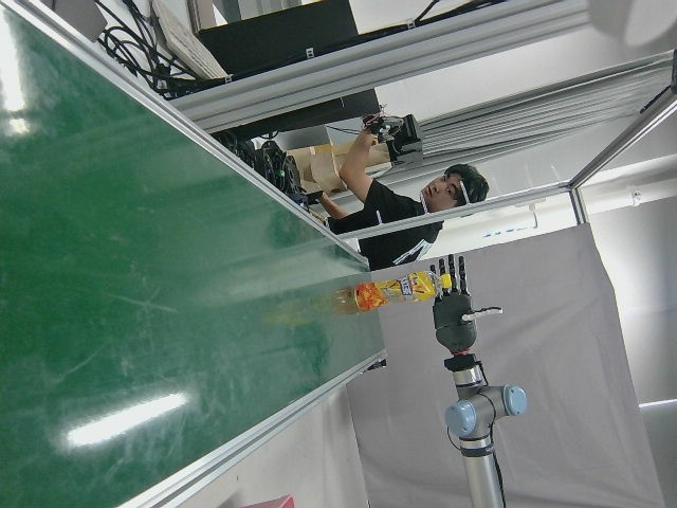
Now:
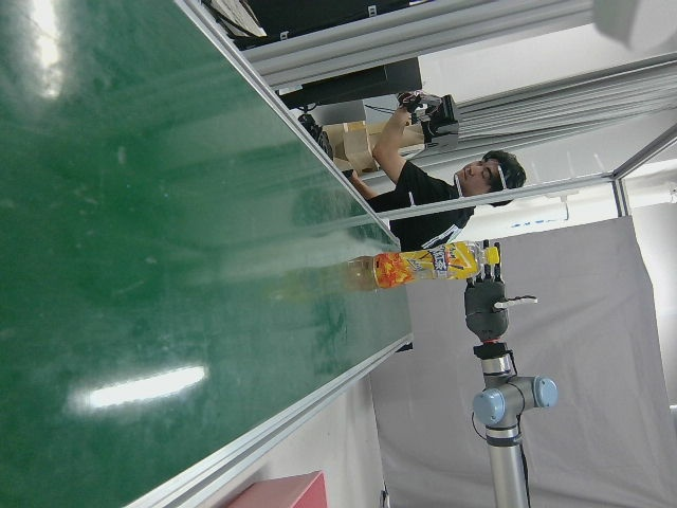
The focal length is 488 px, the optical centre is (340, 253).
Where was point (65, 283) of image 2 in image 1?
out of view
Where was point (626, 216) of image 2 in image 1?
[584, 223]
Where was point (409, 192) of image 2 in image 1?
[377, 210]
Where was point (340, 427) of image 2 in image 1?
[317, 448]
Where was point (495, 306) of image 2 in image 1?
[463, 318]
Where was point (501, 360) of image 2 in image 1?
[472, 371]
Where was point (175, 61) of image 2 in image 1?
[103, 127]
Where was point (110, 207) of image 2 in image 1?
[37, 271]
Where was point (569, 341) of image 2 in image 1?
[538, 348]
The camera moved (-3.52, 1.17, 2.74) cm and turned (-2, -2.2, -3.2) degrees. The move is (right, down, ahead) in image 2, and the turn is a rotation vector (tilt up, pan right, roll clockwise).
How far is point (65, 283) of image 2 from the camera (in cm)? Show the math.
In image 1: out of view, so can't triangulate
Estimated depth ~ 16.9 cm
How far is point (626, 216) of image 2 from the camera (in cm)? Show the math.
In image 1: (584, 223)
Lens distortion: small
With the camera's turn undone = (584, 223) rotated by (2, 2.2, 3.2) degrees = (610, 220)
Disparity in x = 610 - 626 = -16 px
Pixels from centre = 610 - 340 = 270 px
Depth = (focal length * move right - pixels from centre * move ahead) / disparity = (488 * (-3.52) - 270 * 2.74) / (-16) = (-1717.76 - 739.8) / (-16) = -2457.56 / (-16) = 153.6 cm
